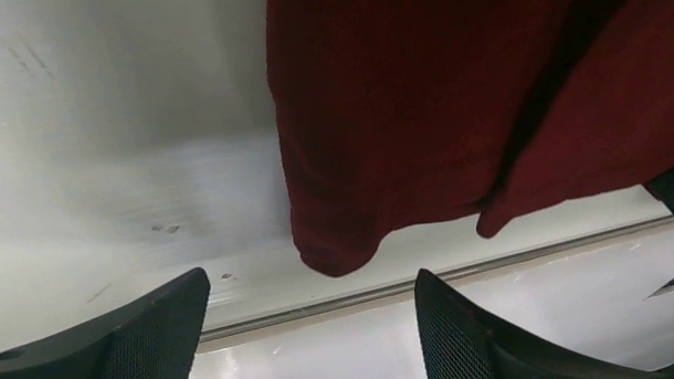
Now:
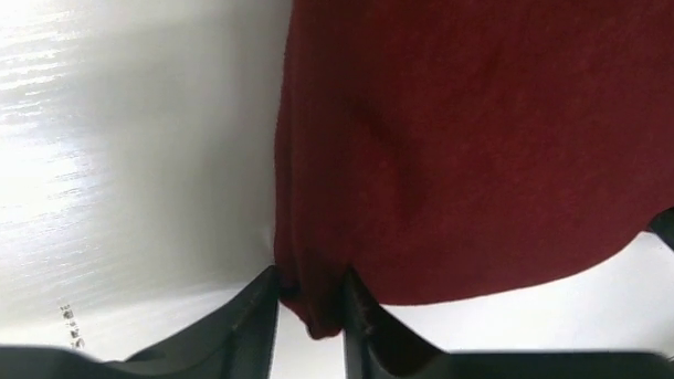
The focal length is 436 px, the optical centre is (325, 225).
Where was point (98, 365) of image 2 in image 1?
on the gripper
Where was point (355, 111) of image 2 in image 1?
moved
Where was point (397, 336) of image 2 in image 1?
on the gripper
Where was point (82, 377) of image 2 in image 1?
on the gripper
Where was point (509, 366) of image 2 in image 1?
on the gripper
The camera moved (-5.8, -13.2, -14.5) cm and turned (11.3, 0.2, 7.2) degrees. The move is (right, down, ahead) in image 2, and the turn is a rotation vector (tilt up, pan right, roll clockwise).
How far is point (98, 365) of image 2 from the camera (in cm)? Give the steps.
Same point in image 1: it moves with the camera, so can't triangulate
Depth by eye: about 3.9 cm
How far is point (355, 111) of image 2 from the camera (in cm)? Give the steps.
Same point in image 1: it moved, so can't triangulate
Depth by eye: about 11.8 cm
